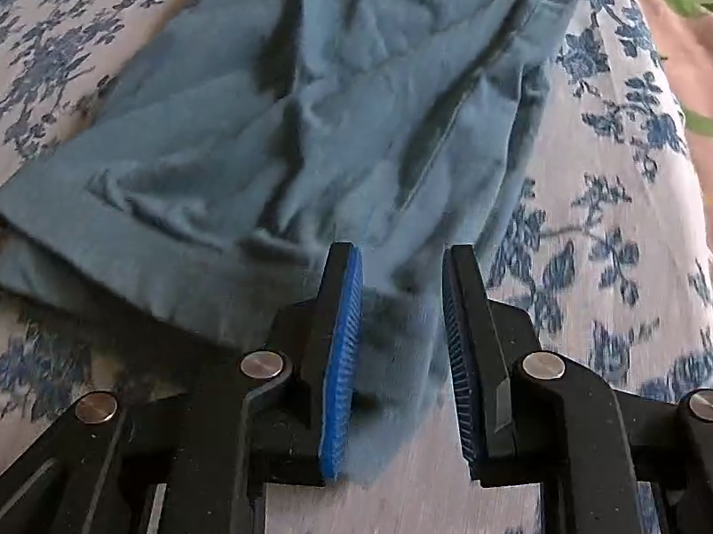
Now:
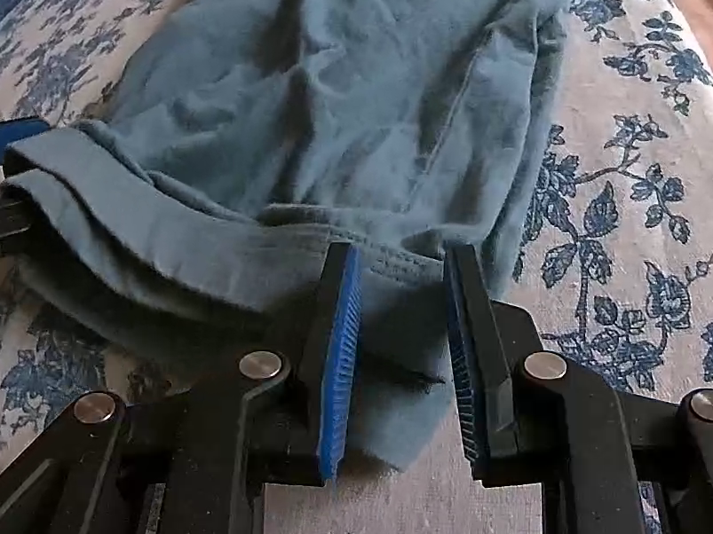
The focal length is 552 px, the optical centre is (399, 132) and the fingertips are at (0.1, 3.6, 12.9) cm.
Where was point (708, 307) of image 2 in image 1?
[644, 368]
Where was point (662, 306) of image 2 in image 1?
[604, 362]
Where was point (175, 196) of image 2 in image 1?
[159, 226]
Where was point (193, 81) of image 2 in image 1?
[186, 92]
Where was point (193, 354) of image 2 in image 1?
[182, 356]
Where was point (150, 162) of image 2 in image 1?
[137, 176]
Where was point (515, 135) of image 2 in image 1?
[490, 184]
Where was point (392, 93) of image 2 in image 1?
[379, 131]
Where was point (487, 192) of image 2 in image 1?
[456, 240]
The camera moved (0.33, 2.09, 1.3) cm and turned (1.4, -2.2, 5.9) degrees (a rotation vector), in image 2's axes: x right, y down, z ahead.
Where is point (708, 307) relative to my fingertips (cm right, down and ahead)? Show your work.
In image 1: (644, 368)
Lens distortion: too large to triangulate
Estimated depth ~ 13.9 cm
Right of the camera ~ 9.2 cm
Down from the camera ~ 5.2 cm
Offset = (right, down, depth) - fingertips = (9.2, 5.2, 13.9) - (0.1, 3.6, 12.9) = (9.1, 1.6, 1.0) cm
Between the fingers? no
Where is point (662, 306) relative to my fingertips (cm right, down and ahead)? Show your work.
In image 1: (604, 362)
Lens distortion: too large to triangulate
Estimated depth ~ 14.3 cm
Right of the camera ~ 7.7 cm
Down from the camera ~ 5.1 cm
Offset = (right, down, depth) - fingertips = (7.7, 5.1, 14.3) - (0.1, 3.6, 12.9) = (7.6, 1.5, 1.4) cm
Between the fingers? no
